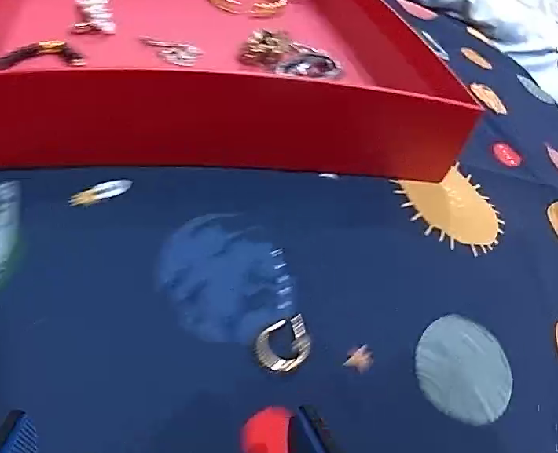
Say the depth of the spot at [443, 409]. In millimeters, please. About 164 millimeters
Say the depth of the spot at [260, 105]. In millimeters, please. About 188 millimeters
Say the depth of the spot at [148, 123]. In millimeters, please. About 182 millimeters
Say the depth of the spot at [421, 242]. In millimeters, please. About 216 millimeters
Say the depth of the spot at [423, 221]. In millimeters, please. About 225 millimeters
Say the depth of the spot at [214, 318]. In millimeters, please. About 163 millimeters
